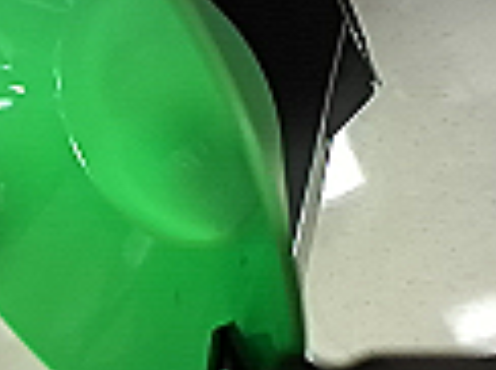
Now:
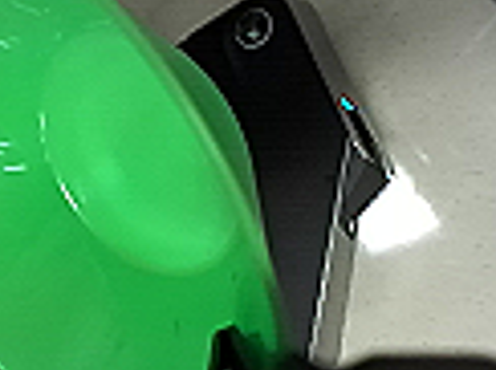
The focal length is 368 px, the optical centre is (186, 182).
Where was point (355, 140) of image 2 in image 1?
[349, 27]
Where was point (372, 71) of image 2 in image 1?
out of view
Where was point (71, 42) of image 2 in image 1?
out of view
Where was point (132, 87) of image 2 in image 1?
out of view
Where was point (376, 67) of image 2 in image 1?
out of view
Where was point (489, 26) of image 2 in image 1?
out of view
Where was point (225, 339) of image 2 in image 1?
on the gripper
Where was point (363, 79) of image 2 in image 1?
out of view
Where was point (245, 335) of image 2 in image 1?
on the gripper
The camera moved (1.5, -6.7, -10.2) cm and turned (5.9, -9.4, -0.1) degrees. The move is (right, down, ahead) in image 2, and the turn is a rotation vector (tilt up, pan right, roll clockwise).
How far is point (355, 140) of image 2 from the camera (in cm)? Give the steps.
Match in image 1: (349, 27)
Lens distortion: small
Corrected for the turn = (349, 27) rotated by (-5.9, 9.4, 0.1) degrees = (420, 59)
Parallax in y = 59 − 140 = -81 px
Pixels from centre = 59 − 182 = -123 px
Depth = (focal length × move down − pixels from centre × move ahead) / parallax = (368 × (-6.7) − (-123) × (-10.2)) / (-81) = (-2465.6 − 1254.6) / (-81) = -3720.2 / (-81) = 45.9 cm
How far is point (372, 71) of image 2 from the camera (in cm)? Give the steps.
Match in image 1: out of view, so can't triangulate
Depth ≈ 70.4 cm
